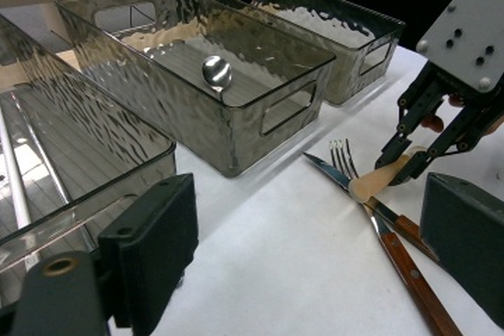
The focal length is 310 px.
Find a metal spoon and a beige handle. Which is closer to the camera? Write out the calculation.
Metal spoon: pixel (216, 67), depth ~ 36.1 cm
Beige handle: pixel (367, 185), depth ~ 25.2 cm
Comparison: 25.2 < 36.1
Closer to the camera: beige handle
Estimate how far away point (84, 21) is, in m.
0.291
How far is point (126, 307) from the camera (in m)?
0.066
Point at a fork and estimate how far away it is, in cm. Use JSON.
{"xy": [438, 319], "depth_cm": 19.8}
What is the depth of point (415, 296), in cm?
21.2
